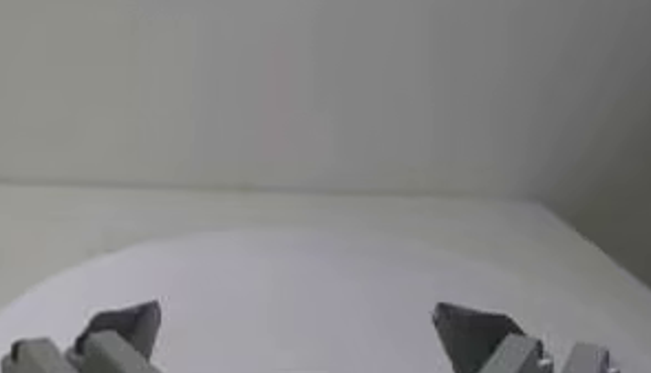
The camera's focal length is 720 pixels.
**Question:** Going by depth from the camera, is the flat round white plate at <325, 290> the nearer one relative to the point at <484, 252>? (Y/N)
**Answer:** Y

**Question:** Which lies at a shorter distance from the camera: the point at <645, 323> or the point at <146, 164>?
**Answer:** the point at <645, 323>

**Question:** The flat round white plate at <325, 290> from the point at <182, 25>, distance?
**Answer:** roughly 28 cm

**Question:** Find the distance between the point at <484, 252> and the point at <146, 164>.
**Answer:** roughly 30 cm

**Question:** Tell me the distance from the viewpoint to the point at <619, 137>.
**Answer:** roughly 69 cm

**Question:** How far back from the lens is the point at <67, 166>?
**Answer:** roughly 63 cm

